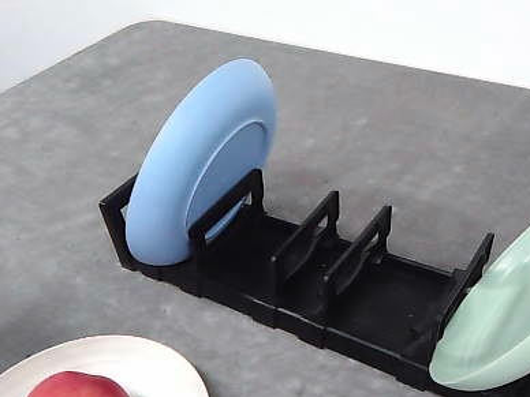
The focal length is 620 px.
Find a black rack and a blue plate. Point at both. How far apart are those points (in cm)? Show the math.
Black rack: pixel (351, 298), depth: about 53.9 cm
Blue plate: pixel (217, 134), depth: about 47.5 cm
Offset across the image: about 16.9 cm
Depth offset = 53.9 - 47.5 = 6.4 cm
Straight-line distance = sqrt(offset across the image^2 + depth offset^2) = sqrt(16.9^2 + 6.4^2) = 18.1 cm
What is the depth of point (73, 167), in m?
0.761
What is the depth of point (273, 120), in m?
0.557
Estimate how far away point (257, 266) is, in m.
0.576
